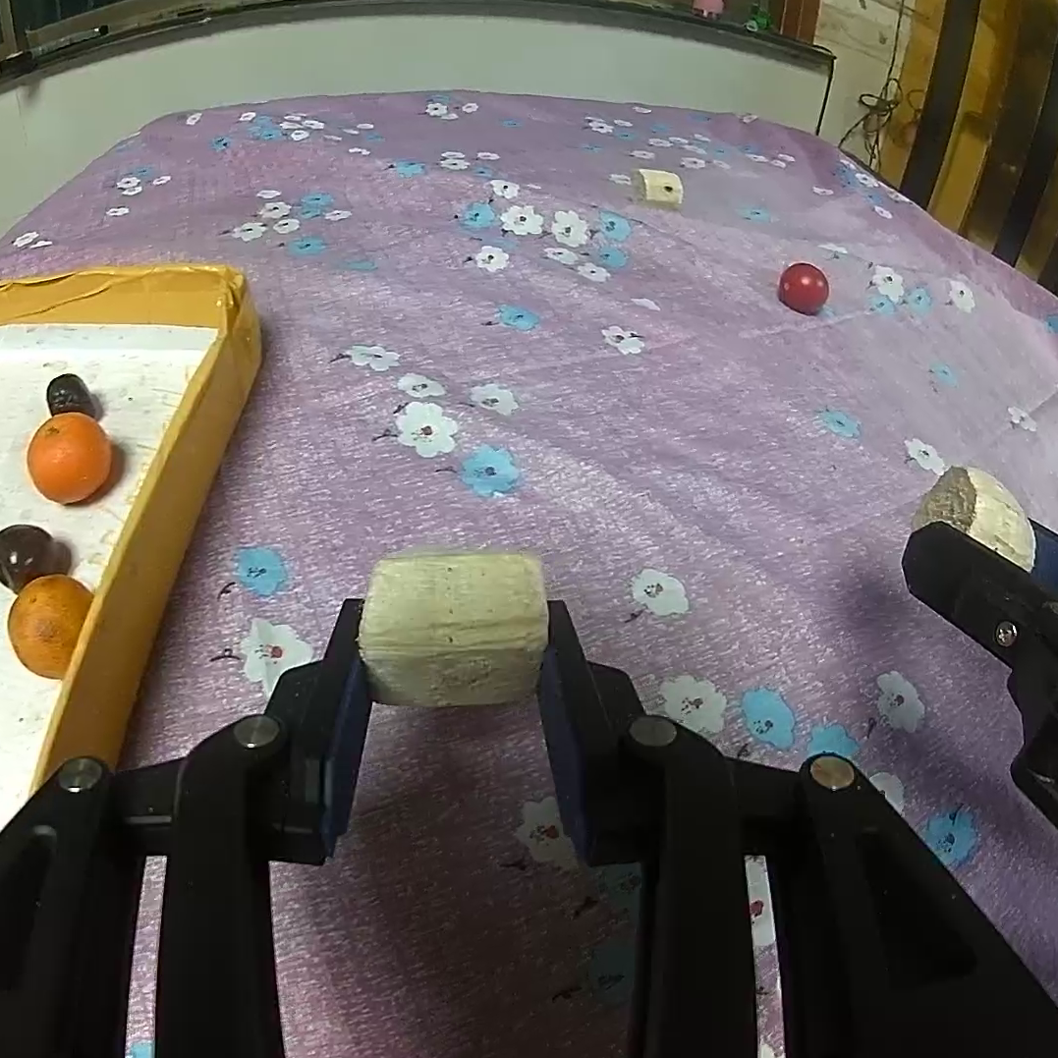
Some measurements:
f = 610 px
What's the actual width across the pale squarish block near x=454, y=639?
30 millimeters

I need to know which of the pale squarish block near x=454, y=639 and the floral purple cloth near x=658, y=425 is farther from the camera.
the floral purple cloth

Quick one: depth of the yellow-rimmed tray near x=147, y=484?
150 millimeters

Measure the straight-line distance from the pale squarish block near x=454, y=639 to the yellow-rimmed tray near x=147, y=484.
103 millimeters

